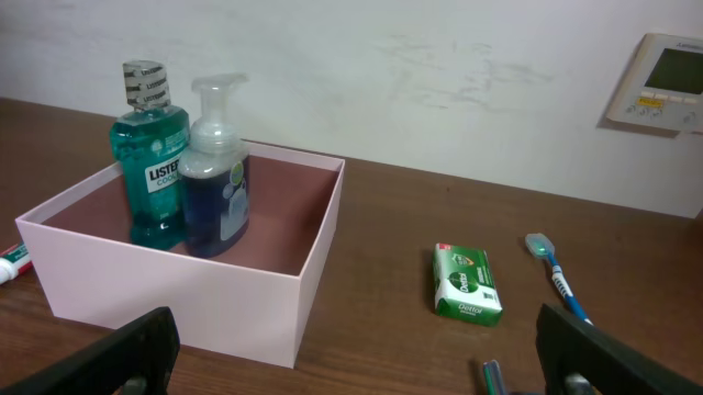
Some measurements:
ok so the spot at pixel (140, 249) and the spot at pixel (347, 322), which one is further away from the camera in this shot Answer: The spot at pixel (347, 322).
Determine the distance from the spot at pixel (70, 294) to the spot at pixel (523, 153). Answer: Around 615mm.
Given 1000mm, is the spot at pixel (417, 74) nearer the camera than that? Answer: Yes.
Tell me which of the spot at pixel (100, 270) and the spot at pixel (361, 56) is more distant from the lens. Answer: The spot at pixel (361, 56).
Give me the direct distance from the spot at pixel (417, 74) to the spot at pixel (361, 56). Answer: Around 91mm.
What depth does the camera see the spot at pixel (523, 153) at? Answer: Around 593mm.
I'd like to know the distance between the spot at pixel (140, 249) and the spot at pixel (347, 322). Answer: Around 175mm.
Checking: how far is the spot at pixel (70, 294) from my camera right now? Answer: Around 255mm.
